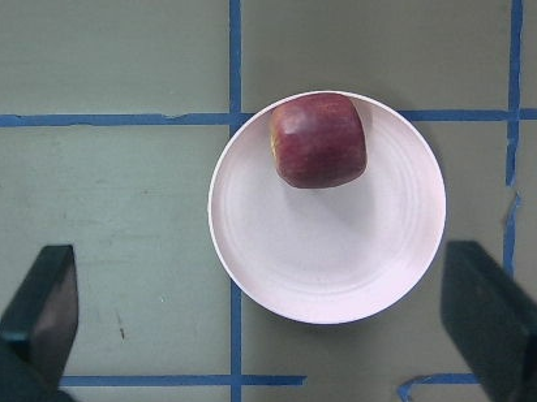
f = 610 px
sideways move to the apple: right 0.058 metres
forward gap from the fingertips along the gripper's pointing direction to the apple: 0.292 metres
